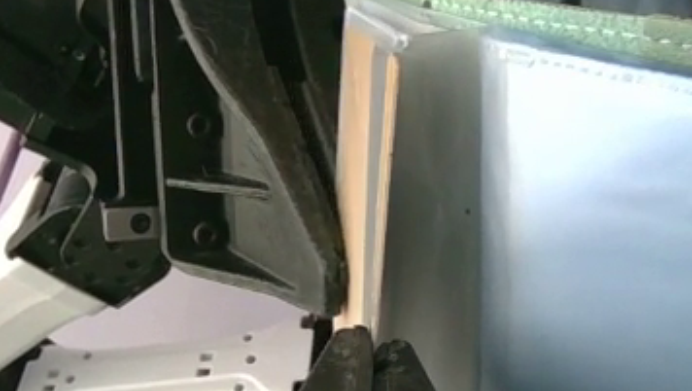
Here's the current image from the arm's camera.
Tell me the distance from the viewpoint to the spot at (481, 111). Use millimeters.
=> Around 124 millimeters
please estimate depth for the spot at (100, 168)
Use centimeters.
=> Around 33.4 centimeters
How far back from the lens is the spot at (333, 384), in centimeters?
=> Around 11.6 centimeters
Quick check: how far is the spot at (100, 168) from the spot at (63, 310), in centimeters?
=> Around 10.1 centimeters
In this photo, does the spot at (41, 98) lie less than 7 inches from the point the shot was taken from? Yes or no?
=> No
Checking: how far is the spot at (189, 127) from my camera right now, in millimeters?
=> Around 213 millimeters
